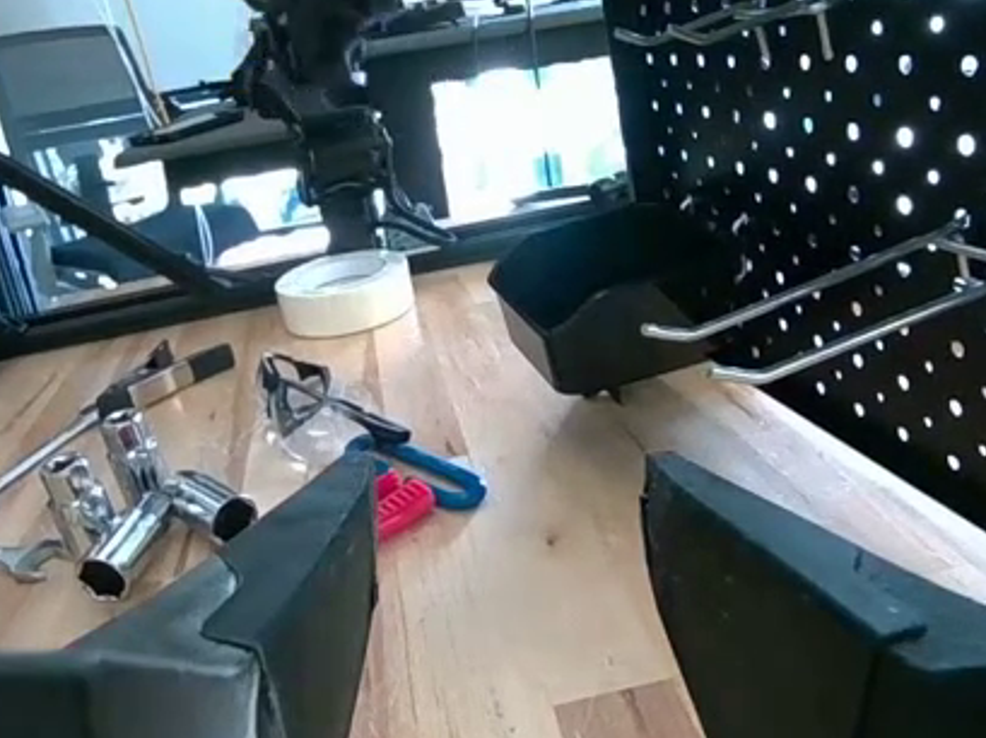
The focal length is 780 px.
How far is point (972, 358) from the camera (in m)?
0.281
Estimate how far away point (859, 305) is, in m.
0.327
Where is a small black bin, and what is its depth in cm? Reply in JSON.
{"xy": [596, 309], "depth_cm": 40.9}
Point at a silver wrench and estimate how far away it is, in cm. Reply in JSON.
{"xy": [22, 558], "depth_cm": 41.2}
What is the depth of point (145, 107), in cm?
272.7
